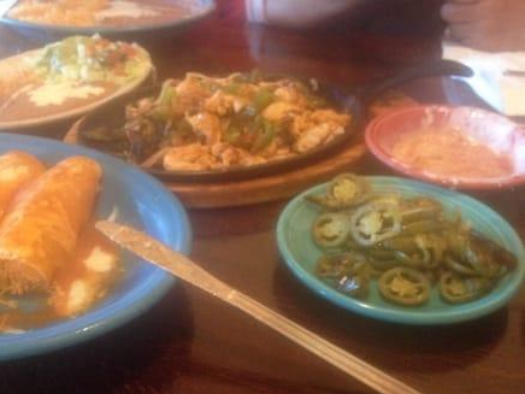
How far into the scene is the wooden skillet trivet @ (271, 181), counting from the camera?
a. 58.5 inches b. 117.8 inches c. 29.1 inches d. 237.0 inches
c

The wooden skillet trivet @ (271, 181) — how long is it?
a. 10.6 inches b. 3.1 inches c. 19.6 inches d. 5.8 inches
a

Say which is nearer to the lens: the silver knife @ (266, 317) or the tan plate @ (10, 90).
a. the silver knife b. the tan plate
a

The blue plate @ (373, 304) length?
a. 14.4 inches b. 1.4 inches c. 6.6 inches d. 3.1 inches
c

